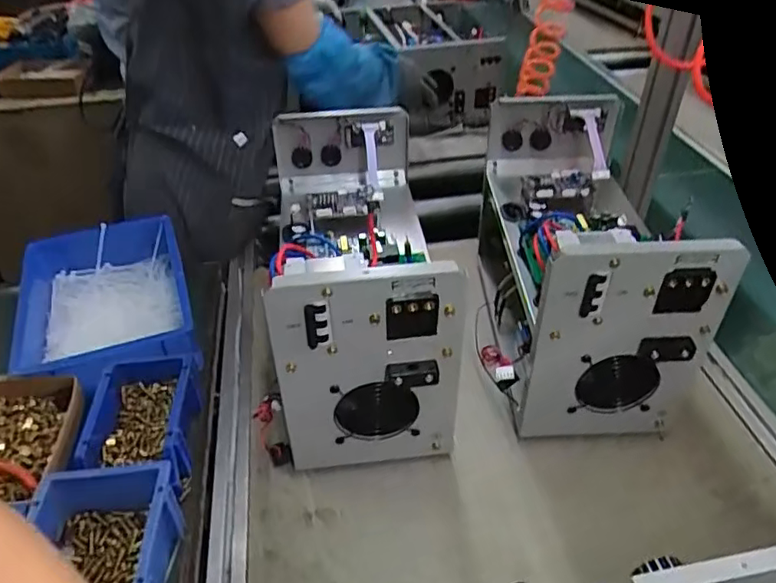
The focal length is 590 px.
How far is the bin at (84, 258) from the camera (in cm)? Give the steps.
Opposite edges: (14, 317), (192, 317)
True span ≈ 24.7 cm
Span in pixels = 192 - 14 = 178 px
Distance from the camera = focal length * true span / span in pixels = 590 * 24.7 / 178 = 81.9 cm
